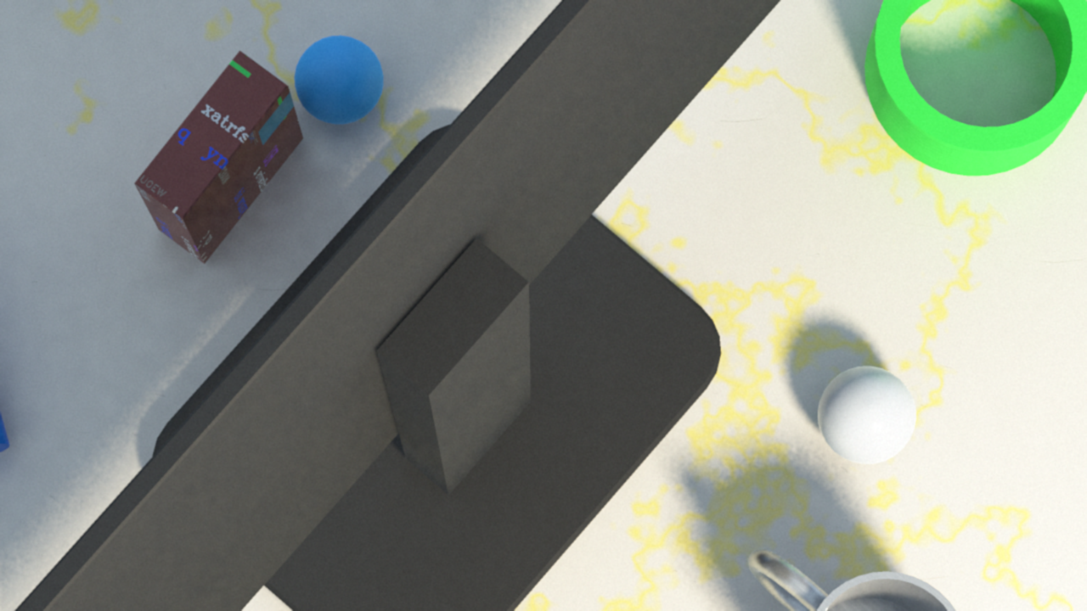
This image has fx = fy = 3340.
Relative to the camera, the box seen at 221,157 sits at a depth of 1.41m.
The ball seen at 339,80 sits 1.47m from the camera.
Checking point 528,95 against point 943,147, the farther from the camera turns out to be point 943,147.
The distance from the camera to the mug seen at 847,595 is 1.43m.
